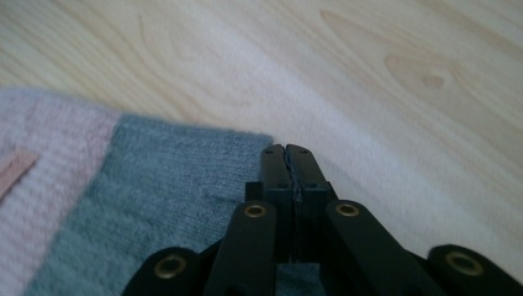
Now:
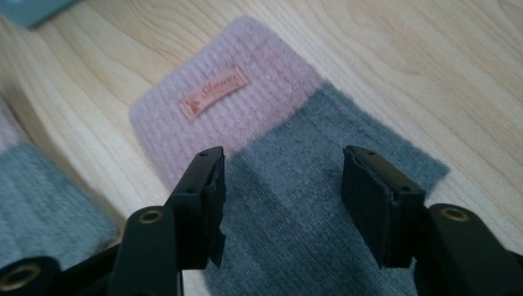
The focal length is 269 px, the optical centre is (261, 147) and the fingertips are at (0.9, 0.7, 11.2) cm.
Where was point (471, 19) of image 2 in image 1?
[296, 35]
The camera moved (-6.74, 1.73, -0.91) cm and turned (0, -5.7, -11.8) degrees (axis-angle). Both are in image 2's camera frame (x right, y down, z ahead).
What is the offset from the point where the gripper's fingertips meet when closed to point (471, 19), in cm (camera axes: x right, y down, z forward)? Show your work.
In image 1: (296, 35)
Lens distortion: small
Without the rotation = (296, 35) rotated by (0, 5.7, 11.8) degrees = (346, 45)
Shift in x = 346 - 471 = -125 px
Pixels from centre = 346 - 261 = 85 px
Depth = (focal length * move right - pixels from centre * move ahead) / shift = (269 * (-6.74) - 85 * (-0.91)) / (-125) = (-1813.06 - (-77.35)) / (-125) = -1735.71 / (-125) = 13.9 cm
Right of the camera ≈ 11.0 cm
Down from the camera ≈ -6.7 cm
Offset = (right, down, depth) - fingertips = (11.0, -6.7, 13.9) - (0.9, 0.7, 11.2) = (10.1, -7.4, 2.7) cm
Would closing now pinch that exact spot? no
